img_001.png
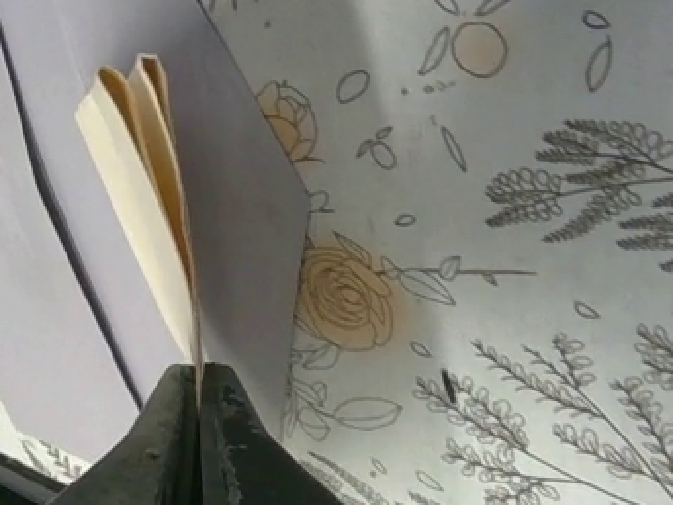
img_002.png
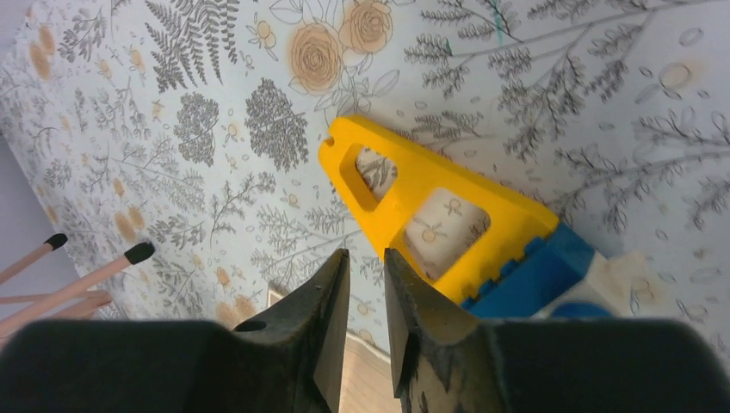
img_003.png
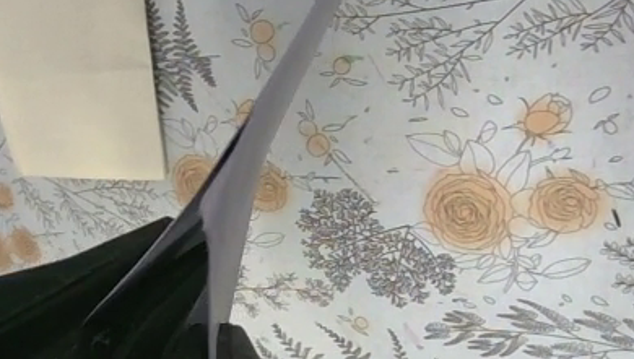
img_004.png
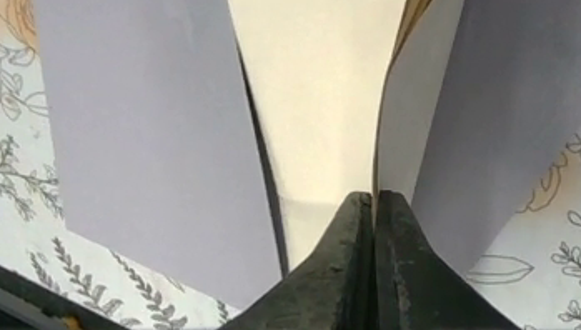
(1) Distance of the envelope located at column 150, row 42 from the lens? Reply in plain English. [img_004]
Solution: That's 20.5 cm.
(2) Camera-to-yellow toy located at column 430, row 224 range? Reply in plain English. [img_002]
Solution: Close to 22.1 cm.
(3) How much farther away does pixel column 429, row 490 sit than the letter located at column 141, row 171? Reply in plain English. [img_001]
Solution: About 3.9 cm further away.
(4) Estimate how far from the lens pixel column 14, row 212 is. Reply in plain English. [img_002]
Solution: Looks like 59.1 cm.
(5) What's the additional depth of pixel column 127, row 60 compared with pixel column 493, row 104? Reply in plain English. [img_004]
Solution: Looks like 5.7 cm.
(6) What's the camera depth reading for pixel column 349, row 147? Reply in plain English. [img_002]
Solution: Its depth is about 21.2 cm.
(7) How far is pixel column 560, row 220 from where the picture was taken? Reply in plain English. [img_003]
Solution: About 32.1 cm from the camera.
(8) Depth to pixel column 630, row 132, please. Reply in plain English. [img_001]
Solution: Depth: 13.5 cm.
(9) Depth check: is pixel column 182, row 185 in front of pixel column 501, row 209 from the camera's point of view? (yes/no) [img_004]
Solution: No
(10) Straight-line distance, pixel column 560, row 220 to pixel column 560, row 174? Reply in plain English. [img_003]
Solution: Roughly 2.1 cm in a straight line.
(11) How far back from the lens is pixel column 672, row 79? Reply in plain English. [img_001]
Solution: Close to 12.8 cm.
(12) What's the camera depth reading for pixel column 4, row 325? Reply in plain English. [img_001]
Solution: 28.2 cm or so.
